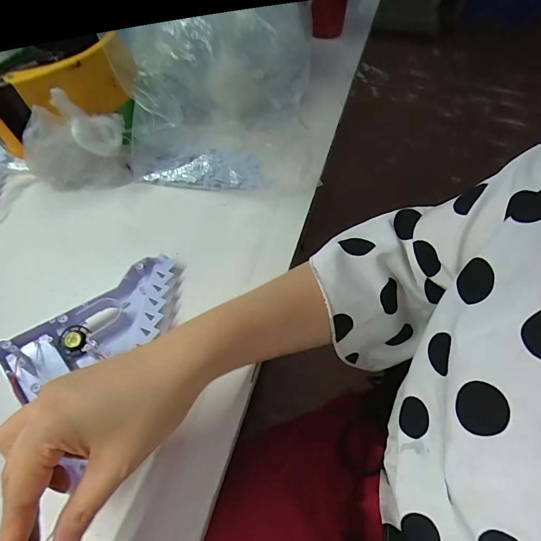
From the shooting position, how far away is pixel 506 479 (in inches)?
8.24

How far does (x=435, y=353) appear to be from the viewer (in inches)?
11.09

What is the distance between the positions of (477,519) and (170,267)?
0.30 m

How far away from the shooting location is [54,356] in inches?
11.64

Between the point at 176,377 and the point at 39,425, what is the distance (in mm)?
69

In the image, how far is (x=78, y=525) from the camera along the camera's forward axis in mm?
192

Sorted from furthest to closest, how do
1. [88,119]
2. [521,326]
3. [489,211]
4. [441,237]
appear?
[88,119] > [441,237] > [489,211] > [521,326]

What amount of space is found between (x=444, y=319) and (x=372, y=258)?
70 millimetres

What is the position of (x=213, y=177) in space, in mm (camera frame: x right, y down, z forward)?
(-65, -107, 419)

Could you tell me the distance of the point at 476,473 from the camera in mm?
219

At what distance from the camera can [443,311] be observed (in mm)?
275

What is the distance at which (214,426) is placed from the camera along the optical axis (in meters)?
0.28

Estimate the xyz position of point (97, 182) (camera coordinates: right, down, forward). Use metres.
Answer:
(-0.200, -0.101, 0.422)

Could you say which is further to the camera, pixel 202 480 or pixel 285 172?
pixel 285 172

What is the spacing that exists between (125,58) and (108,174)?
0.397ft

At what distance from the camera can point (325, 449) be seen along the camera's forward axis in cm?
44.1

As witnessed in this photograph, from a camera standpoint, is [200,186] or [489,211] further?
[200,186]

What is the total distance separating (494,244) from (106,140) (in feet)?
1.23

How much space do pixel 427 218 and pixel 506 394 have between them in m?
0.15

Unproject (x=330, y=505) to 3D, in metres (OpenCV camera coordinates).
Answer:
(0.068, 0.267, 0.411)

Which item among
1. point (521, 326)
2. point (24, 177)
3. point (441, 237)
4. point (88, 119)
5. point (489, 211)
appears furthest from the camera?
point (24, 177)

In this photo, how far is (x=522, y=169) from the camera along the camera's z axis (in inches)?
9.84
